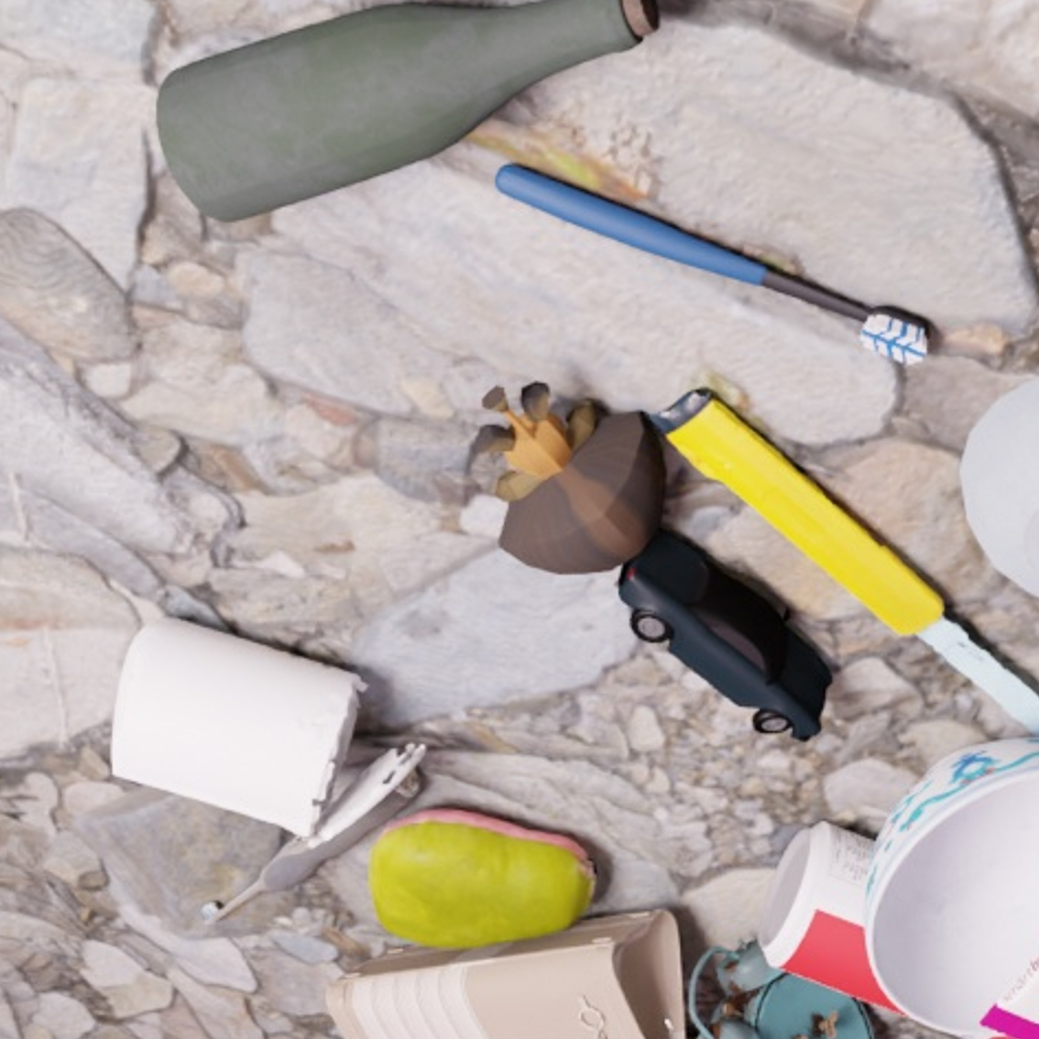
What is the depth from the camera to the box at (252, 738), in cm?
90.1
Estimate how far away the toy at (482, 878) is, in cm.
97.1
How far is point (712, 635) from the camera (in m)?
0.818
